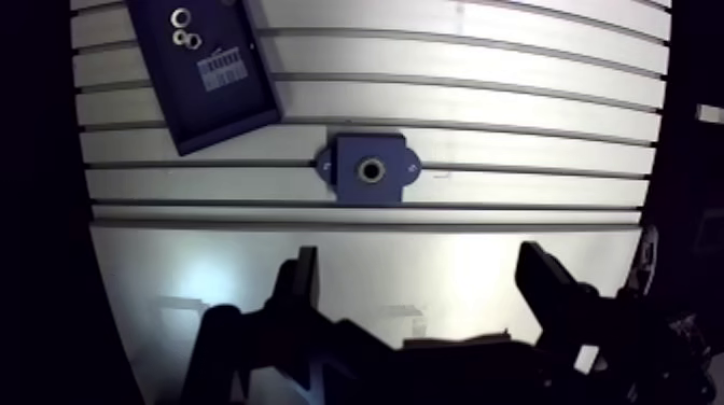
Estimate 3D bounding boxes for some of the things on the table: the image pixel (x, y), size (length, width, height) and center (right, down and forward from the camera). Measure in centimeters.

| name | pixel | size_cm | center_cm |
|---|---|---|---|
| blue mounting block | [364, 169] | [11.6, 8.1, 2.4] | [0.9, -3.8, 46.3] |

